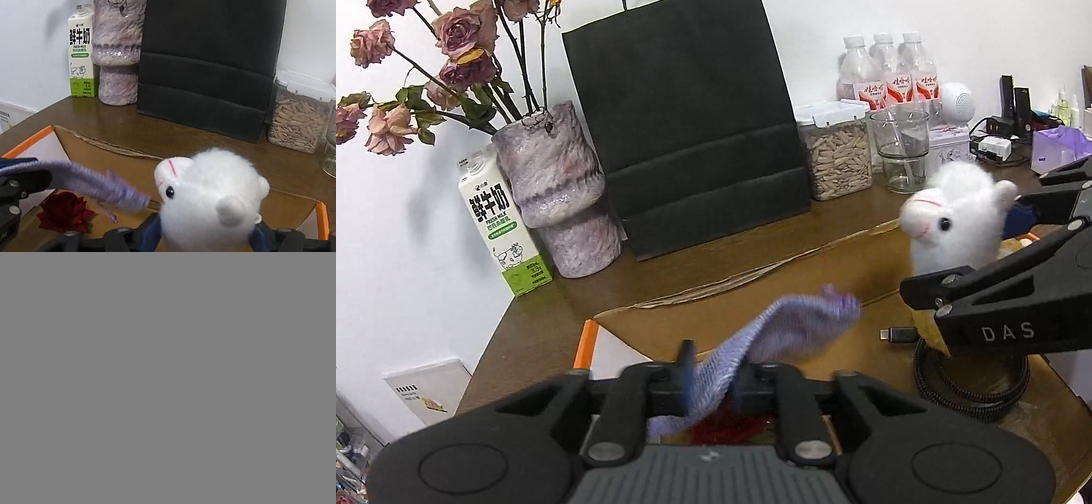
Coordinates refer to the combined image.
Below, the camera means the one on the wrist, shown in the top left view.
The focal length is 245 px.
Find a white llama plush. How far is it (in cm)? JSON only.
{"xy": [208, 196], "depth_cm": 10.9}
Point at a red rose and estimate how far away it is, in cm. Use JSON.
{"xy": [65, 214], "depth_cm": 21.9}
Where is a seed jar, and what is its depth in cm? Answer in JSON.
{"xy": [298, 120], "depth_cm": 40.7}
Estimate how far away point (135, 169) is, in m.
0.267
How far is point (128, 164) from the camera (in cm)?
26.7
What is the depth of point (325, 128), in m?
0.402
